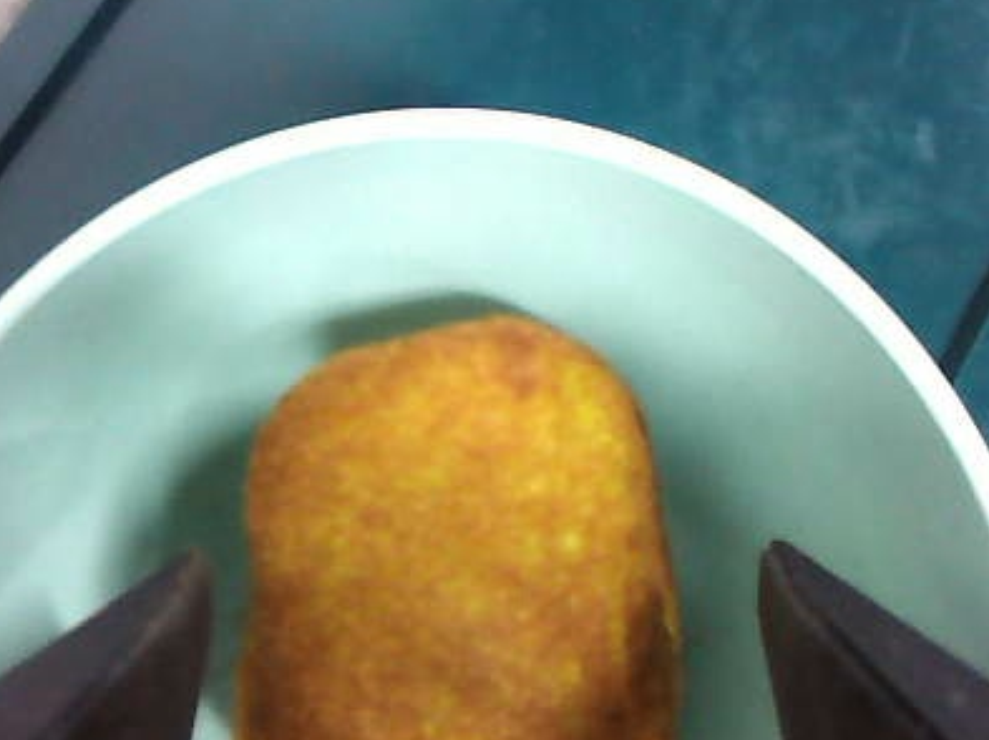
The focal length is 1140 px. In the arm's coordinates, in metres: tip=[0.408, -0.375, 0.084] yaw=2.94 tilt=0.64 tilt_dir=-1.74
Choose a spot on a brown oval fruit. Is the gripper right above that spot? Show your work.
Brown oval fruit: at (459, 620)
Spot straight below the gripper: (499, 582)
Offset right in the image ~ -0.004 m
Offset up in the image ~ -0.004 m
Image right, in the arm's axes = (cos(yaw), sin(yaw)) = (cos(2.94), sin(2.94)) = (-0.980, 0.200)
Image up, in the arm's axes = (-sin(yaw), cos(yaw)) = (-0.200, -0.980)
Move = offset right * image right + offset up * image up = -0.004 * (-0.980, 0.200) + (-0.004) * (-0.200, -0.980) = (0.005, 0.003) m
Target = tip + move = (0.408, -0.375) + (0.005, 0.003) = (0.413, -0.372) m
Distance to move = sqrt(0.005**2 + 0.003**2) = 0.006 m
Lined up (within 0.02 m)? 0.006 < 0.02, so yes
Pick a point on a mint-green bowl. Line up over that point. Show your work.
Mint-green bowl: at (799, 383)
Spot straight below the gripper: (499, 582)
Offset right in the image ~ 0.035 m
Offset up in the image ~ 0.023 m
Image right, in the arm's axes = (cos(yaw), sin(yaw)) = (cos(2.94), sin(2.94)) = (-0.980, 0.200)
Image up, in the arm's axes = (-sin(yaw), cos(yaw)) = (-0.200, -0.980)
Move = offset right * image right + offset up * image up = 0.035 * (-0.980, 0.200) + 0.023 * (-0.200, -0.980) = (-0.039, -0.016) m
Target = tip + move = (0.408, -0.375) + (-0.039, -0.016) = (0.369, -0.391) m
Distance to move = sqrt((-0.039)**2 + (-0.016)**2) = 0.042 m
Lined up to begin with (within 0.02 m)? 0.042 >= 0.02, so no
